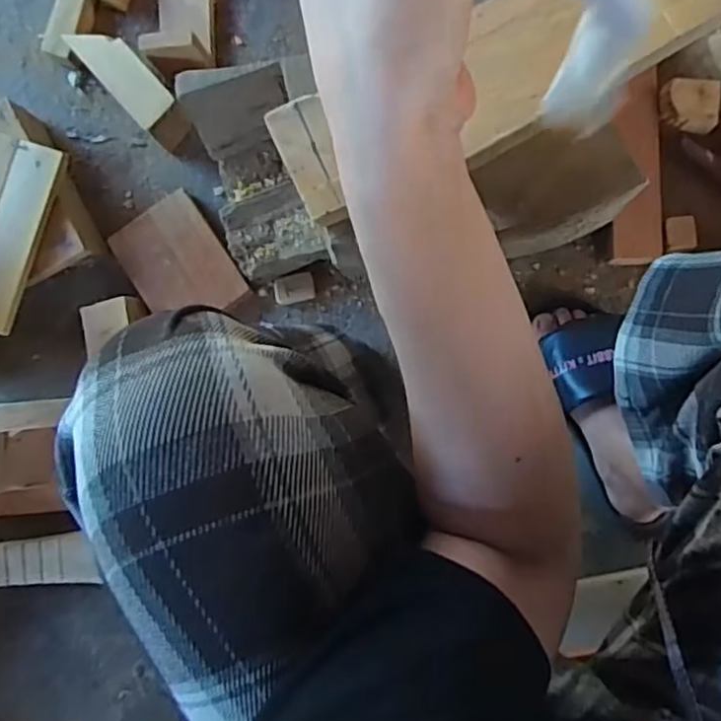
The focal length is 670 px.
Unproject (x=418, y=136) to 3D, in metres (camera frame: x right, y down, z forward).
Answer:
(0.018, -0.069, 0.202)

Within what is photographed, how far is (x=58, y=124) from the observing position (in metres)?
0.80

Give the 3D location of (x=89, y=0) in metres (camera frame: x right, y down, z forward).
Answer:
(-0.319, -0.426, 0.788)

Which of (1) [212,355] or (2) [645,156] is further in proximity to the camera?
(2) [645,156]

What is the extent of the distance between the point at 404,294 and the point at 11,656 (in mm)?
775

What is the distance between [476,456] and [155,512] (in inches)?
5.28

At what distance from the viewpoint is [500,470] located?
298 millimetres

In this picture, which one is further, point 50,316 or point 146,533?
point 50,316

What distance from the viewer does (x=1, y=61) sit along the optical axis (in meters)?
0.82

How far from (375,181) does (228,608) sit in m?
0.18

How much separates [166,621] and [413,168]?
0.672 ft

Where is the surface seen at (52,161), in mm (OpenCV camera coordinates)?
(-326, -213, 721)

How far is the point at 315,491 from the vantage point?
0.29 m

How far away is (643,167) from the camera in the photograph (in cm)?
72.4

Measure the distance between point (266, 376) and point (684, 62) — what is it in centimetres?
68.1

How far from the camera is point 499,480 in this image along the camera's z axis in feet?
0.99

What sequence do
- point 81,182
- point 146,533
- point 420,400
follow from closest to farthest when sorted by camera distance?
point 146,533, point 420,400, point 81,182

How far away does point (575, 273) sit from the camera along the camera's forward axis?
728 millimetres

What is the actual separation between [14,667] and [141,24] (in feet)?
2.48

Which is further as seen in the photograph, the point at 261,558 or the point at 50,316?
the point at 50,316

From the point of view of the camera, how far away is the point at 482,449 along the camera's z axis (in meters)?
0.29

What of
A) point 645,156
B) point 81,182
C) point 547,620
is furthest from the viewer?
point 81,182

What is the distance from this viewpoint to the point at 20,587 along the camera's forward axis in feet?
2.56
